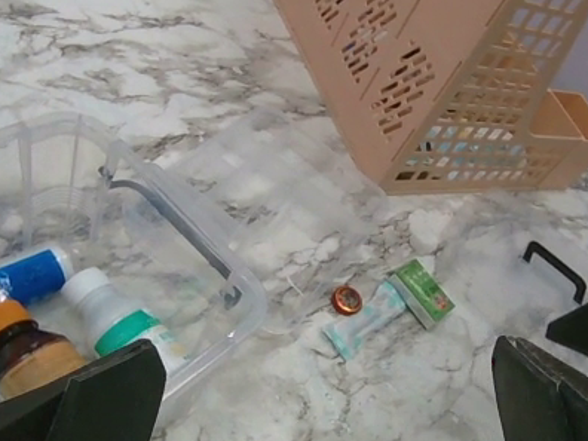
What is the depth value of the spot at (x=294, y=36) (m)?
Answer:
The depth is 0.700 meters.
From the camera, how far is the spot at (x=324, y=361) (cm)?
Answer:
It's 44.3 centimeters away.
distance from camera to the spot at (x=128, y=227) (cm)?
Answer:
Around 45.6 centimeters.
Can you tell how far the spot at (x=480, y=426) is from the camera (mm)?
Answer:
456 millimeters, roughly.
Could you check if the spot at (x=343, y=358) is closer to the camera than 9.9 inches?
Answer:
no
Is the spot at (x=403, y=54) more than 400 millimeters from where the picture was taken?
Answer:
yes
